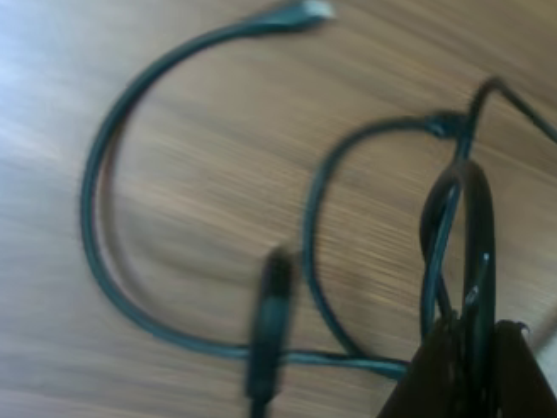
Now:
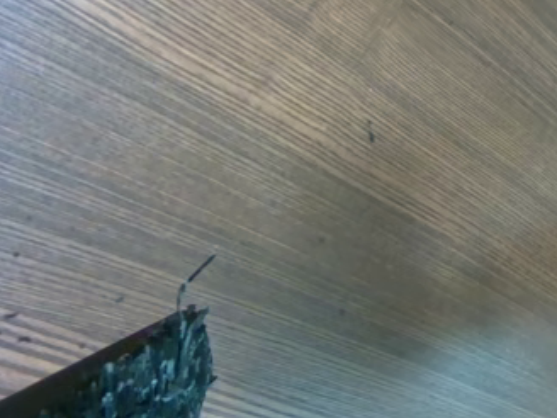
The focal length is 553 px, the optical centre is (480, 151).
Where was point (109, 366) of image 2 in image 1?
on the gripper
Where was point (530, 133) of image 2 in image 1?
out of view
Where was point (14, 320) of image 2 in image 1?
out of view
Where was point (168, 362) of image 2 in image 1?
on the gripper
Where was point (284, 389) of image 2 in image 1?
out of view
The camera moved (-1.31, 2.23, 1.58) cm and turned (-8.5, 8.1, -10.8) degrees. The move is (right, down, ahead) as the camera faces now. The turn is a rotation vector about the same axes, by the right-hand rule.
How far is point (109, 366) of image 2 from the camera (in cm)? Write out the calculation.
Match in image 1: it moves with the camera, so can't triangulate
Depth by eye ≈ 7.1 cm
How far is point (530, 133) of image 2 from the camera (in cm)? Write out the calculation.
Match in image 1: out of view, so can't triangulate
Depth by eye ≈ 37.3 cm
